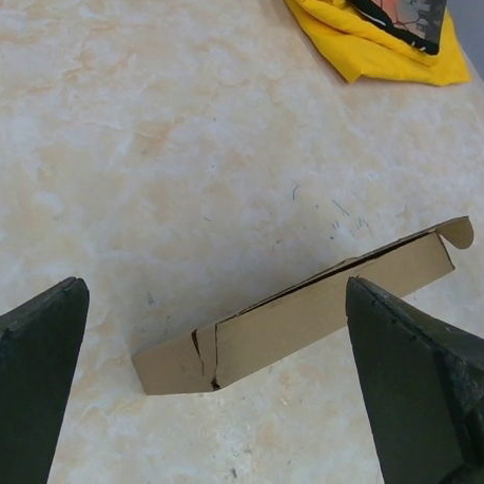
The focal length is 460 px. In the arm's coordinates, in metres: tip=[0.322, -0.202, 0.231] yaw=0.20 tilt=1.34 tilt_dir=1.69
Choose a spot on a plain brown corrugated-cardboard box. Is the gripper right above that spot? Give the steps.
Plain brown corrugated-cardboard box: pixel (212, 356)
Spot straight below the gripper: (115, 379)
Error right in the picture ≈ 0.027 m
Error up in the picture ≈ -0.006 m, ignoring height (the point only appears above the landing spot because of the viewpoint)
Picture right, in the arm's axes = (cos(yaw), sin(yaw)) = (cos(0.20), sin(0.20)) = (0.980, 0.199)
Picture up, in the arm's axes = (-sin(yaw), cos(yaw)) = (-0.199, 0.980)
Move = error right × picture right + error up × picture up = 0.027 × (0.980, 0.199) + (-0.006) × (-0.199, 0.980) = (0.028, -0.001) m
Goal = tip + move = (0.322, -0.202) + (0.028, -0.001) = (0.350, -0.203) m
Length of the move = √(0.028² + (-0.001)²) = 0.028 m
Lined up (within 0.02 m)? 0.028 ≥ 0.02, so no
